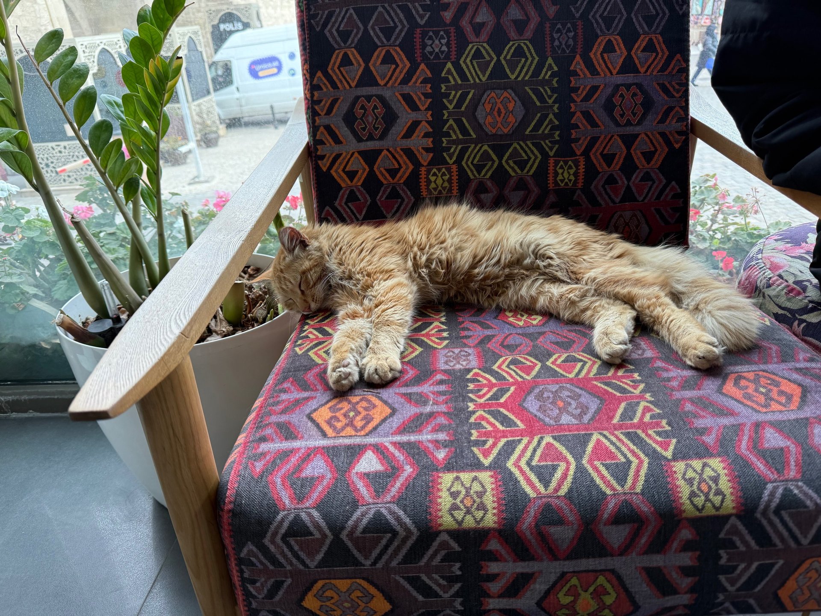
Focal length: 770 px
Query: Which of the wooden armrest at (195,284) and the orange tabby cat at (501,282) is at the front, depth-wise?
Result: The wooden armrest.
Query: What is the Euclidean distance between the orange tabby cat at (501,282) and the white ceramic planter at (214,382)? [cm]
Result: Around 39.3 cm.
Query: In this picture, how far from the camera is the spot at (417,182)? [cm]
Result: Around 104.7 cm.
Query: Need to know the nearer one: the white ceramic planter or the spot at (634,404).
Result: The spot at (634,404).
